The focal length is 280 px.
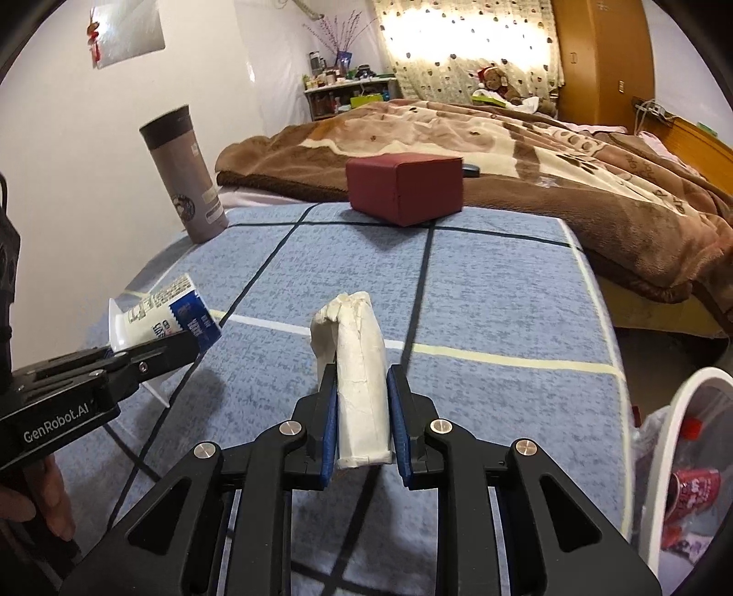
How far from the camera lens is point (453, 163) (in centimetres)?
26.6

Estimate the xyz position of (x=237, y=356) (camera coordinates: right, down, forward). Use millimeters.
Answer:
(-94, 40, 200)

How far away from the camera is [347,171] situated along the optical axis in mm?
304

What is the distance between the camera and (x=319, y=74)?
5.851ft

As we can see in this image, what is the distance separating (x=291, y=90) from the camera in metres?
1.62

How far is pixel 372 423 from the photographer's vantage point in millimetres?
91

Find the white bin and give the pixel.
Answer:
(683,440)

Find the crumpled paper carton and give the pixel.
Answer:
(358, 367)

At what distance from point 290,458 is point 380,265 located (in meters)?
0.20

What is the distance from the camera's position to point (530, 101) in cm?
146.1

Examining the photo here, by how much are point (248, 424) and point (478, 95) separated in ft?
8.39

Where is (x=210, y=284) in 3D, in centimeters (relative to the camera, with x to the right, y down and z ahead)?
(-16.0, -2.1, 27.5)

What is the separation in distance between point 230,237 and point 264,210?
0.07m

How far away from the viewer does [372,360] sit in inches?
4.26

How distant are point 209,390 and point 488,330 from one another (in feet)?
0.68

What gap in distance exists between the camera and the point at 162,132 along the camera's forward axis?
0.777ft

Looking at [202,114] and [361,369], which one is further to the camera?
[202,114]

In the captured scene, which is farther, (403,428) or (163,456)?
(163,456)

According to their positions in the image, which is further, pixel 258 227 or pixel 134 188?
pixel 134 188
